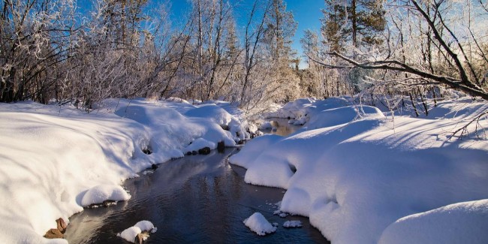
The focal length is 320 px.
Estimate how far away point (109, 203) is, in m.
6.441
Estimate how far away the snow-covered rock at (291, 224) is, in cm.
534.8
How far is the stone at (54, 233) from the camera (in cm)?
479.3
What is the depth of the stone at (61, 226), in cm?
518.9
